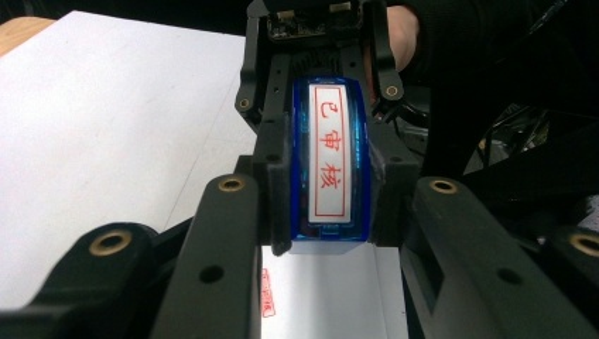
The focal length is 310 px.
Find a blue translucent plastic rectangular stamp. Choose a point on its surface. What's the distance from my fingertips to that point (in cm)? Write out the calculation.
Where the fingertips would meet: pixel (313, 156), depth: about 10.8 cm
Blue translucent plastic rectangular stamp: pixel (331, 160), depth: about 9.7 cm
Ahead = object depth - fingertip depth = 9.7 - 10.8 = -1.1 cm
Right of the fingertips: about 0.5 cm
Down from the fingertips: about 0.2 cm
Distance = sqrt(ahead^2 + right^2 + down^2) = sqrt((-1.1)^2 + 0.5^2 + 0.2^2) = 1.2 cm
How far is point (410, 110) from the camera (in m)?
0.805
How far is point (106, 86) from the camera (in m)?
0.376
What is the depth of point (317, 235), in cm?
9.6
